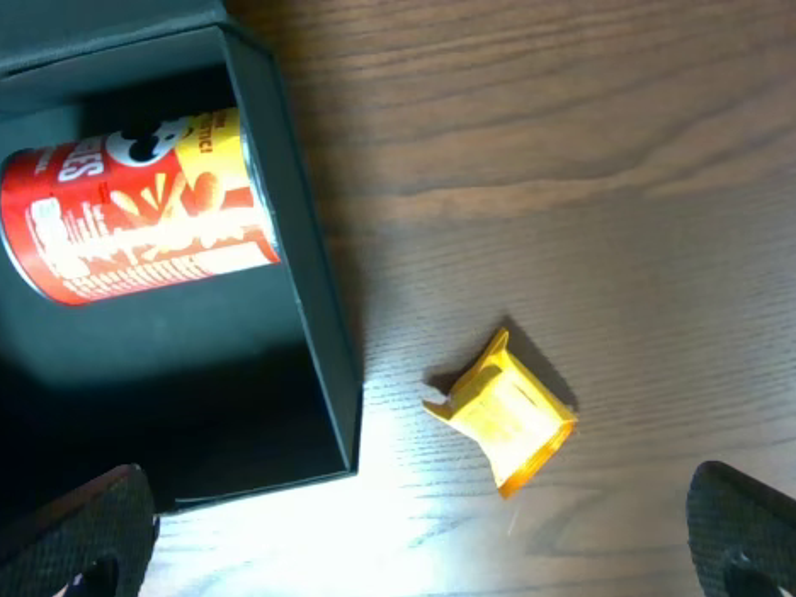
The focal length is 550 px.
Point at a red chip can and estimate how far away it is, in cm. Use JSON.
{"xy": [135, 215], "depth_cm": 20.7}
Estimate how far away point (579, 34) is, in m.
0.261
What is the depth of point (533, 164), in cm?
27.9
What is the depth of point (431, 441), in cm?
32.4
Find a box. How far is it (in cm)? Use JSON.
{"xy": [187, 380], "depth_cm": 30.2}
